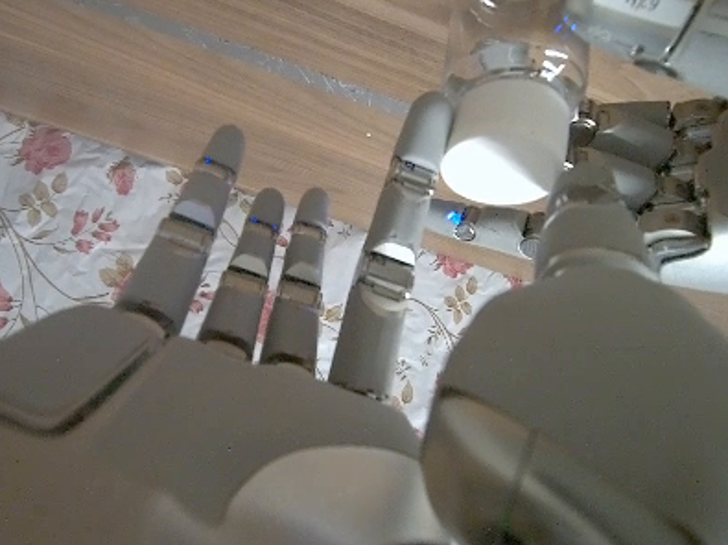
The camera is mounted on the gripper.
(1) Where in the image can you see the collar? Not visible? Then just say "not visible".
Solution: not visible
(2) Point to the white cap, then give the depth in m. Not visible? Then just say "not visible".
Solution: (502, 137), 0.143 metres
